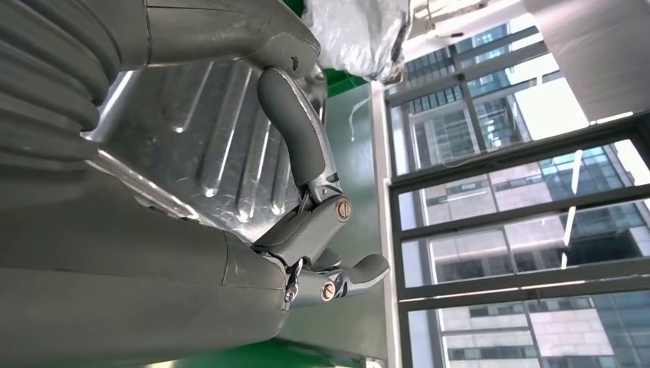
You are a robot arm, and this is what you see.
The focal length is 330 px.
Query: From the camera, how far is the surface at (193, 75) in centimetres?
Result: Around 26.7 centimetres.
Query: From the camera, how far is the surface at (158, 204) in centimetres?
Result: Around 21.1 centimetres.
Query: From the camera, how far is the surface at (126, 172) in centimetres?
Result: Around 19.5 centimetres.
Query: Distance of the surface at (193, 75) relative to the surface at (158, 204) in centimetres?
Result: Roughly 11.6 centimetres.
